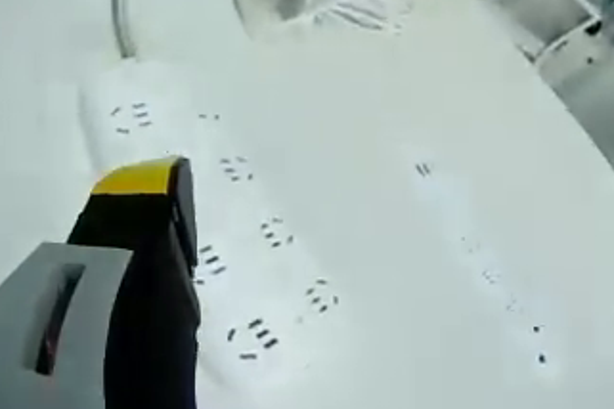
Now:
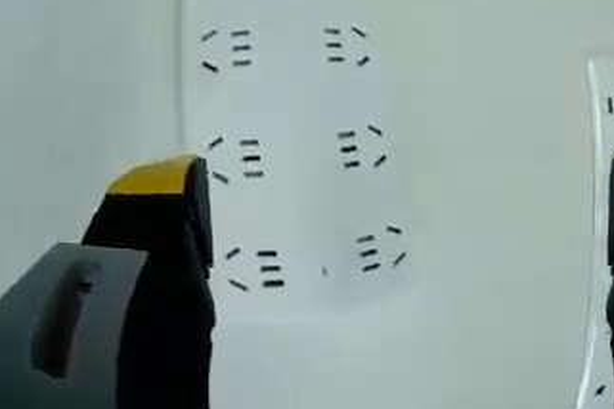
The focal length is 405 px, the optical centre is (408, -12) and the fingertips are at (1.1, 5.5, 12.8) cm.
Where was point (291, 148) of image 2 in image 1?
[233, 245]
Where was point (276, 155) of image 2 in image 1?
[225, 253]
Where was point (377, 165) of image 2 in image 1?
[290, 241]
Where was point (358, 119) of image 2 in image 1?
[267, 214]
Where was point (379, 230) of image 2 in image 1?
[313, 284]
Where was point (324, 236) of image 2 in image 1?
[276, 297]
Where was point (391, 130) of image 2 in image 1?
[288, 218]
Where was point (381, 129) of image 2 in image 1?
[281, 218]
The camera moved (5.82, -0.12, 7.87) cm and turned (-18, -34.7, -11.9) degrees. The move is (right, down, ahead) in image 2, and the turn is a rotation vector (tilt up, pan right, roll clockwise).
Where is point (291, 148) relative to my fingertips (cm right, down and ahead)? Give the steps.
In image 1: (233, 245)
Lens distortion: too large to triangulate
Depth: about 14.9 cm
Right of the camera: about -4.7 cm
Down from the camera: about 6.4 cm
From the fingertips = (right, down, depth) - fingertips = (-4.7, 6.4, 14.9) - (1.1, 5.5, 12.8) = (-5.8, 0.9, 2.1) cm
Between the fingers? no
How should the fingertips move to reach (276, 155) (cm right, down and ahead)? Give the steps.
In image 1: (225, 253)
Lens distortion: too large to triangulate
Depth: about 14.6 cm
Right of the camera: about -5.3 cm
Down from the camera: about 6.7 cm
From the fingertips = (right, down, depth) - fingertips = (-5.3, 6.7, 14.6) - (1.1, 5.5, 12.8) = (-6.4, 1.2, 1.8) cm
Between the fingers? no
